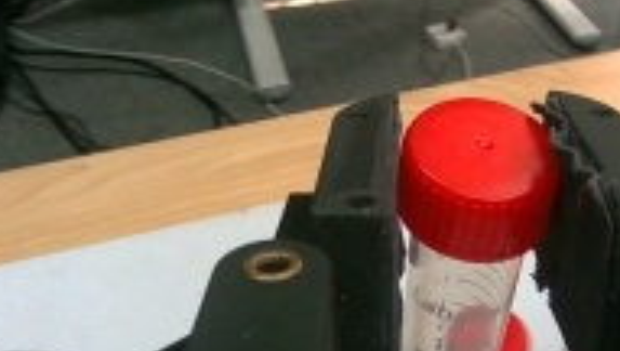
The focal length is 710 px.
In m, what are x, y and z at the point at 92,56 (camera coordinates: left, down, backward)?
(0.482, -0.269, -1.651)

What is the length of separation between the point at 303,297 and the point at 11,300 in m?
0.32

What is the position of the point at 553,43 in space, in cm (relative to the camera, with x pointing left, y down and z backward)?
(-56.3, -30.4, -155.9)

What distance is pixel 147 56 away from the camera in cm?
164.0

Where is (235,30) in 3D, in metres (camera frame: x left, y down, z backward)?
(0.172, -0.346, -1.703)

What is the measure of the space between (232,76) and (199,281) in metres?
1.25

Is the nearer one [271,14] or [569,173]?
[569,173]

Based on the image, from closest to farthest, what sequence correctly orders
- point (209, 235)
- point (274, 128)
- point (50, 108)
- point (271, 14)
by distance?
point (209, 235)
point (274, 128)
point (50, 108)
point (271, 14)

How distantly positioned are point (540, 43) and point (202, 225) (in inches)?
53.81

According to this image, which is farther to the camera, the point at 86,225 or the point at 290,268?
the point at 86,225

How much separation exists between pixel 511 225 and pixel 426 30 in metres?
1.61

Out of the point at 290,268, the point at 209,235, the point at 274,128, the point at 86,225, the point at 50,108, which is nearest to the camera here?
the point at 290,268

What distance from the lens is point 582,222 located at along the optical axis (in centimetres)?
7.4

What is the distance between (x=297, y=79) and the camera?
4.977 feet

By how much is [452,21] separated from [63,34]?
922mm

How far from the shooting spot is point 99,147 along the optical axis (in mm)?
1413

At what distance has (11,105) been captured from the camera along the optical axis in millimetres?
1529

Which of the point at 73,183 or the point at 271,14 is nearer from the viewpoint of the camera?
the point at 73,183

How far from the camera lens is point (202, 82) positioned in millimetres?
1551

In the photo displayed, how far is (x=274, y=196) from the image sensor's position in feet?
1.34

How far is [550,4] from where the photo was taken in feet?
5.33

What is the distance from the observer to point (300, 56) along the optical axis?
1579 mm

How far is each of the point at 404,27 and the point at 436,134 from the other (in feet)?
5.29
